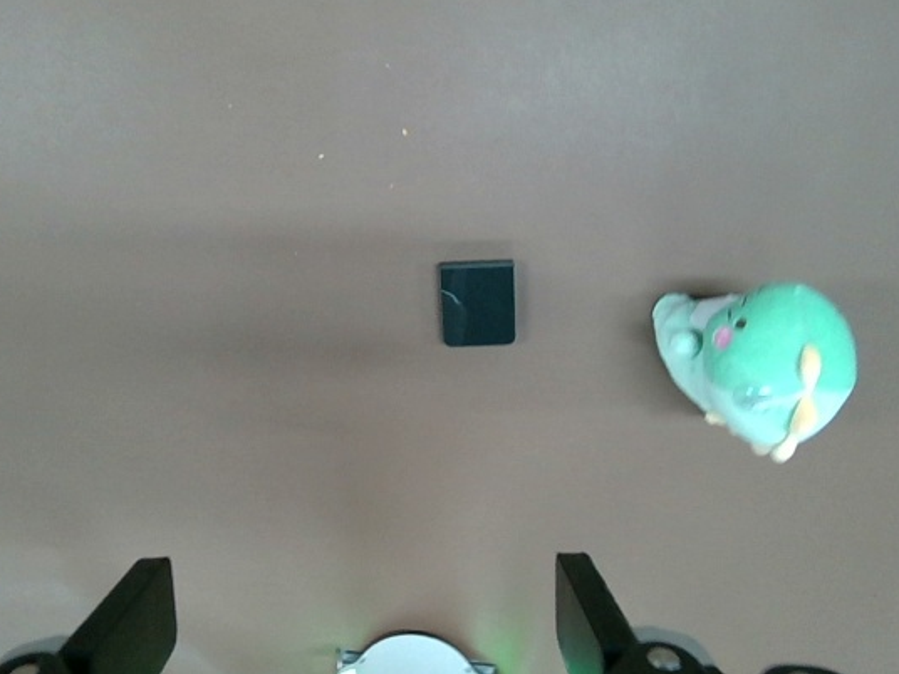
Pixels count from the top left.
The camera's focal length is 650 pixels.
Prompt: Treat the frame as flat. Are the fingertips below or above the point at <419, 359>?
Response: In the frame, the fingertips are below the point at <419, 359>.

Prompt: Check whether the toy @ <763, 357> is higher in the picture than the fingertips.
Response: Yes.

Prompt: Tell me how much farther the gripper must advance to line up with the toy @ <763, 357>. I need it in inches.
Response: 11.7 inches along the approach axis.

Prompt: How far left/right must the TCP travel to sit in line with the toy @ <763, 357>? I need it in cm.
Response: Roughly 26.8 centimetres right for the toy @ <763, 357>.

